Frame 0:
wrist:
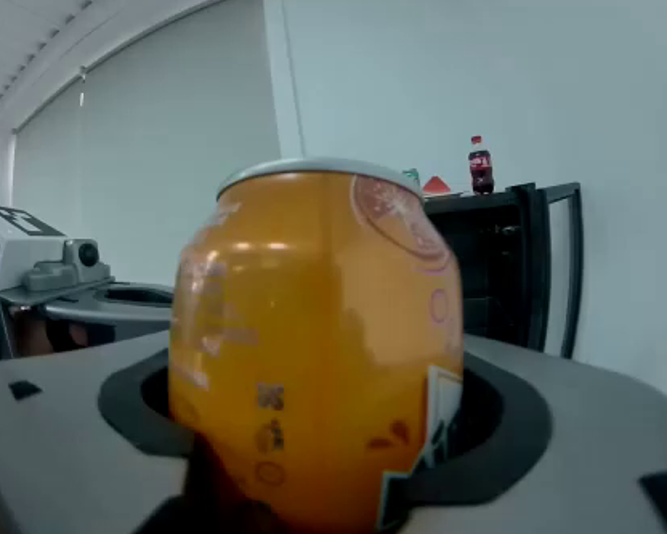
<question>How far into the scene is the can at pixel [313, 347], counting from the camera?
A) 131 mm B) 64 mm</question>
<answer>B) 64 mm</answer>
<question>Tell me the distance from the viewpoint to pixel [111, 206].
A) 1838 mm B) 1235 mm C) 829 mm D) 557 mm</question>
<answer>B) 1235 mm</answer>
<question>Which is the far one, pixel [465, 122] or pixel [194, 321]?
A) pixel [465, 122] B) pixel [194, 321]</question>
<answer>A) pixel [465, 122]</answer>
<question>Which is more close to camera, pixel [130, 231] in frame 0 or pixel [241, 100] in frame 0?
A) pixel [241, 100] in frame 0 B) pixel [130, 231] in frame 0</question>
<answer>A) pixel [241, 100] in frame 0</answer>
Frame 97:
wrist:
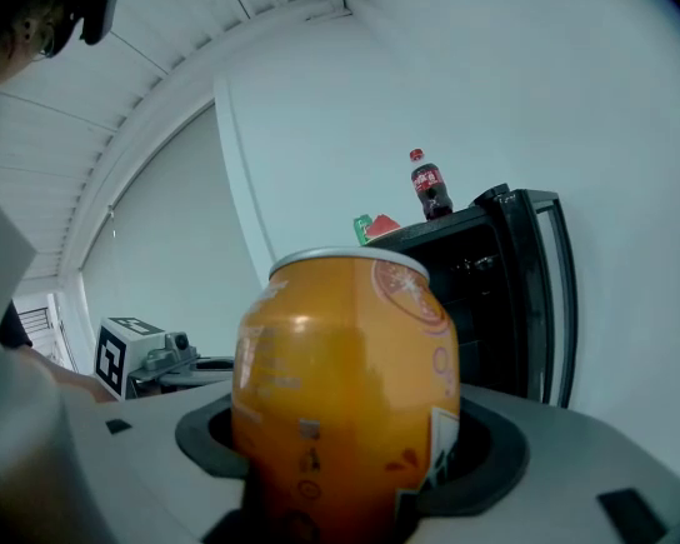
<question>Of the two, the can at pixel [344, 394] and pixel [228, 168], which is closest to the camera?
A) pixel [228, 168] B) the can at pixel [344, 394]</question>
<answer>B) the can at pixel [344, 394]</answer>
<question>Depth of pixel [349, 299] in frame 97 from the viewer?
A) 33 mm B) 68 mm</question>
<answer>B) 68 mm</answer>
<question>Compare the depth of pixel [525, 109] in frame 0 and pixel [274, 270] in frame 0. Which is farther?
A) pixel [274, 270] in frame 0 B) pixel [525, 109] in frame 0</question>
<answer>B) pixel [525, 109] in frame 0</answer>
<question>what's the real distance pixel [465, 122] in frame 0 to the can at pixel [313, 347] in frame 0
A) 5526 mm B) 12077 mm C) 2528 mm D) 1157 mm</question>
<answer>D) 1157 mm</answer>
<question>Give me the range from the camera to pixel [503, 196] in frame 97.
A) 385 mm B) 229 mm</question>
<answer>B) 229 mm</answer>
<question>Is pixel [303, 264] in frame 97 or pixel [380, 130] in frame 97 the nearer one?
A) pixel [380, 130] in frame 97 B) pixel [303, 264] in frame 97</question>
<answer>B) pixel [303, 264] in frame 97</answer>
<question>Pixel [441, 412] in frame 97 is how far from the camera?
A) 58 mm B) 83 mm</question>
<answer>A) 58 mm</answer>
